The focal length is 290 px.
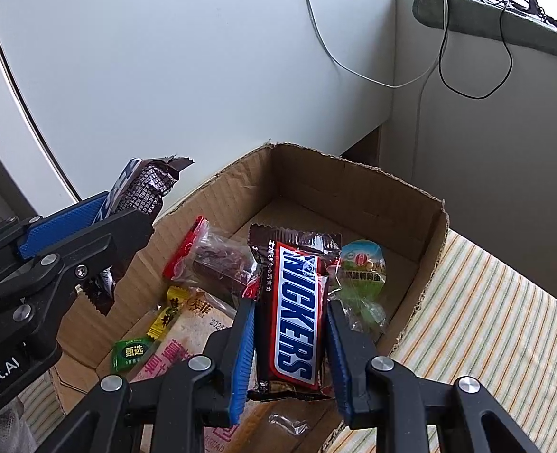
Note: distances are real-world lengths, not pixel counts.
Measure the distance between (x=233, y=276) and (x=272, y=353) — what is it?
10.7 cm

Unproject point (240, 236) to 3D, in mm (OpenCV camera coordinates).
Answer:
(-34, 9, 259)

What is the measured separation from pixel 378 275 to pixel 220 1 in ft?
0.990

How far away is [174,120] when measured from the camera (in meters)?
0.279

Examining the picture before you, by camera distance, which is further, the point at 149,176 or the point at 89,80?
the point at 89,80

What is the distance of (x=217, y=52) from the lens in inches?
10.61

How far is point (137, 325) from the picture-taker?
0.208 m

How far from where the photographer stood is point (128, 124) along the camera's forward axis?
0.243 metres

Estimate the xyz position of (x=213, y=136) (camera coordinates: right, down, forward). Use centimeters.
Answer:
(-7.7, -10.5, 32.6)

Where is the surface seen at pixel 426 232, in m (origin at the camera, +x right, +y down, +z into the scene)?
(0.110, 0.004, 0.199)

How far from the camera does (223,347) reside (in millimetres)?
85

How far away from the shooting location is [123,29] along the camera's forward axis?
0.613ft

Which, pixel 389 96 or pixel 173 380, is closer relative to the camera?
pixel 173 380

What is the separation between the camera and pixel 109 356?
0.191m

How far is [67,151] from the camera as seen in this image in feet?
0.676

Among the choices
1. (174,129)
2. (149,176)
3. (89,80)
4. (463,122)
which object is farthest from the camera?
(463,122)

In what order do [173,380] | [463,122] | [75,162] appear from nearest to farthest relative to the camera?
1. [173,380]
2. [75,162]
3. [463,122]

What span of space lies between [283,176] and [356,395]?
22.6 centimetres

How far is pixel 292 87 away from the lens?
375mm

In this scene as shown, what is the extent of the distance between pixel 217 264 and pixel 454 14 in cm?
57.4

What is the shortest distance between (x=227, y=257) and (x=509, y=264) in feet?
2.317

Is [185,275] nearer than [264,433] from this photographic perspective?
No

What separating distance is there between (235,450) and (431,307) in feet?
0.548
